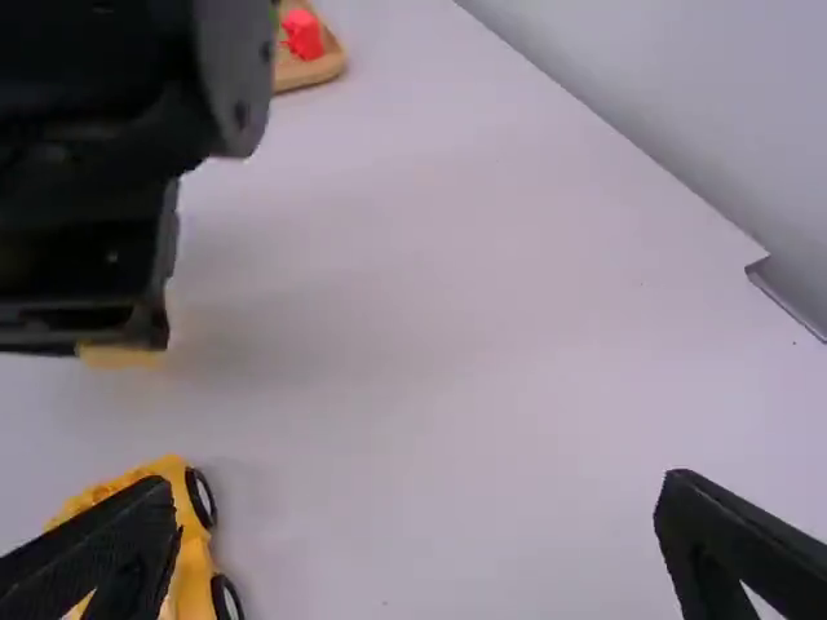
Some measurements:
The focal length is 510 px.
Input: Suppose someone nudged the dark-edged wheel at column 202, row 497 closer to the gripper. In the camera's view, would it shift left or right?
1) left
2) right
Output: 2
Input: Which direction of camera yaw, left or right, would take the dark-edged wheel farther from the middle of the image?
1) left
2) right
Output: 2
